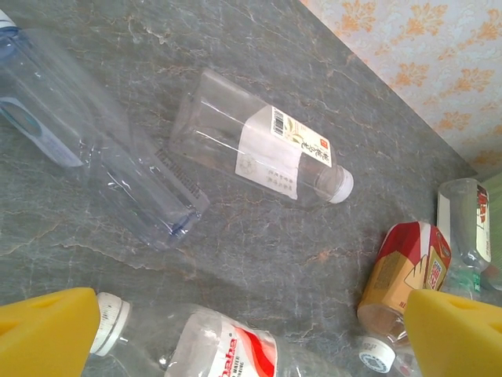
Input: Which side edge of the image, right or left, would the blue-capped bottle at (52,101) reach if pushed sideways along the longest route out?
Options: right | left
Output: right
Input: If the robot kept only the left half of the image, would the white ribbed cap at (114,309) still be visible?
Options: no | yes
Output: yes
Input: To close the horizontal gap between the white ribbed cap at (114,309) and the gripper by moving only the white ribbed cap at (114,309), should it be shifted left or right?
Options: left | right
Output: right
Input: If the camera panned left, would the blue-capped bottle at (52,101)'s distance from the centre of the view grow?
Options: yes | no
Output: no
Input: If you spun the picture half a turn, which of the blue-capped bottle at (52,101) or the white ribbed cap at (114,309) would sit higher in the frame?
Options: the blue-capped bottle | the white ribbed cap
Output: the white ribbed cap
